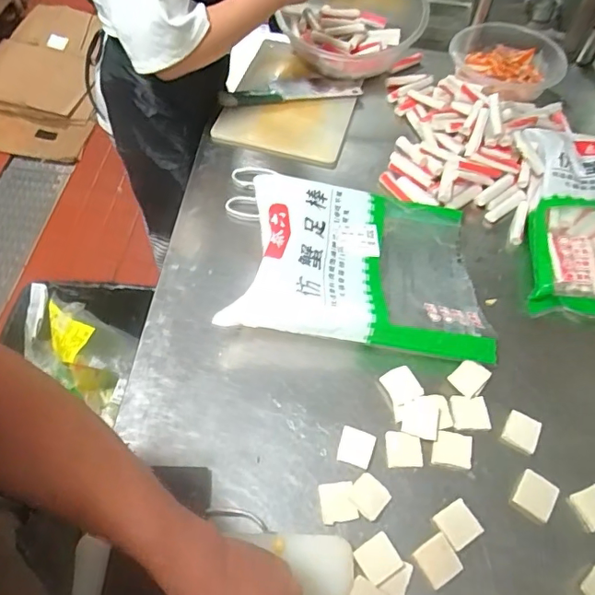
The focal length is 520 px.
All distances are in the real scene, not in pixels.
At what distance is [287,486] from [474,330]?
1.050ft

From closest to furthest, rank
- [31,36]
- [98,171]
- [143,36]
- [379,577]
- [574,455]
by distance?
[379,577]
[574,455]
[143,36]
[98,171]
[31,36]

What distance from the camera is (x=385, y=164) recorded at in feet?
3.08

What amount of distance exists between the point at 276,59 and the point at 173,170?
349 mm

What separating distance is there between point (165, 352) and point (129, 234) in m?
1.29

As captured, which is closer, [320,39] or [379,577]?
[379,577]

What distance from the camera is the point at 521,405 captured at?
0.69 m

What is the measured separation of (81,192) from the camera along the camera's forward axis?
1.96 meters

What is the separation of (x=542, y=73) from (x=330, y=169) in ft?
1.74

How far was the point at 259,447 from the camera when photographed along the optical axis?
64.3cm

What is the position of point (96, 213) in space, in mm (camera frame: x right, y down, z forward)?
(-747, -313, 1915)

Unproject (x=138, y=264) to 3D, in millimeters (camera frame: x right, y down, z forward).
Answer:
(-564, -116, 1832)

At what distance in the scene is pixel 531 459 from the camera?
25.41 inches

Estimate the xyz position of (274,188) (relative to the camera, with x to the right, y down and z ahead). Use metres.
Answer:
(-0.033, -0.162, 0.764)

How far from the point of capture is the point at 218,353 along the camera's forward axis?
0.72 metres

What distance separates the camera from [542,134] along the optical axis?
0.93 m

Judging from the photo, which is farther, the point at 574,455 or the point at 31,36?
the point at 31,36

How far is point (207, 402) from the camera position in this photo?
670 mm

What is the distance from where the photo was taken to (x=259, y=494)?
0.61m

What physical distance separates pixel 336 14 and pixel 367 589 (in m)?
1.05

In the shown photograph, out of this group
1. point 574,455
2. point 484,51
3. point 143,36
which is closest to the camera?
point 574,455

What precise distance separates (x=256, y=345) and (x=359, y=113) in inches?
21.96

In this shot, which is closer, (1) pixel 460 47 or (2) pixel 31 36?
(1) pixel 460 47
